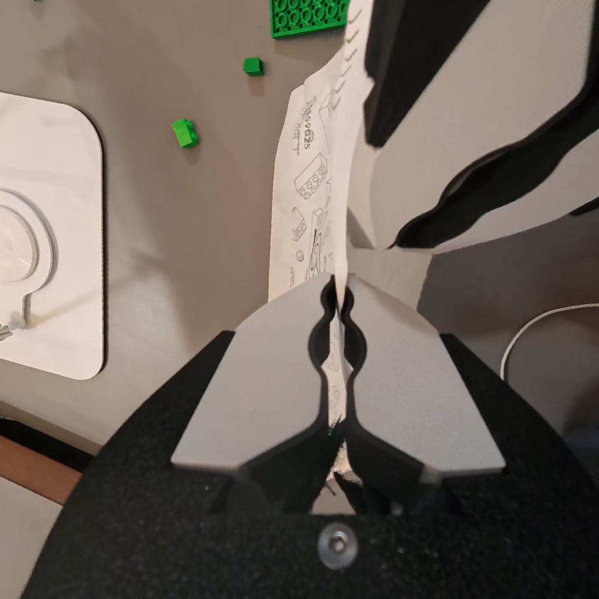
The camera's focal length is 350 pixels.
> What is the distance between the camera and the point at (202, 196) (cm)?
26.7 centimeters
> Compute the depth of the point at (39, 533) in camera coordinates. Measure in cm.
34.1 centimeters
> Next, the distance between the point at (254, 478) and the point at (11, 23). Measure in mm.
363 millimeters
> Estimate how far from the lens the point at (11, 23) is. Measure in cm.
27.1 centimeters
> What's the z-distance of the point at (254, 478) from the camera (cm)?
6.5 centimeters
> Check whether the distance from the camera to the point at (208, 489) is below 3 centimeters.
no
